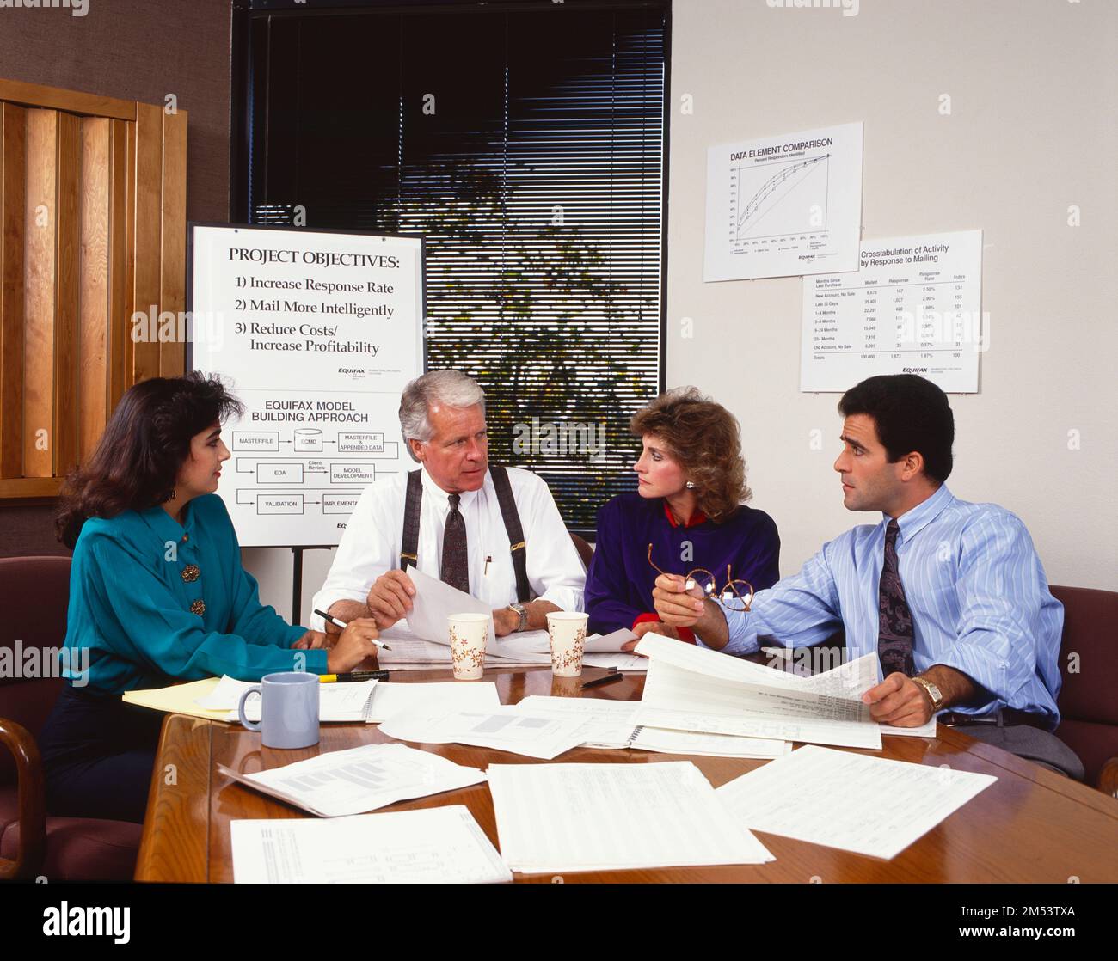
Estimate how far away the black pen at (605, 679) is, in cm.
172.4
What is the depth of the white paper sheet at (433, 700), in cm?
158.8
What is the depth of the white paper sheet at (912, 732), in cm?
144.7
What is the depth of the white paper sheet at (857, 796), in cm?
113.0
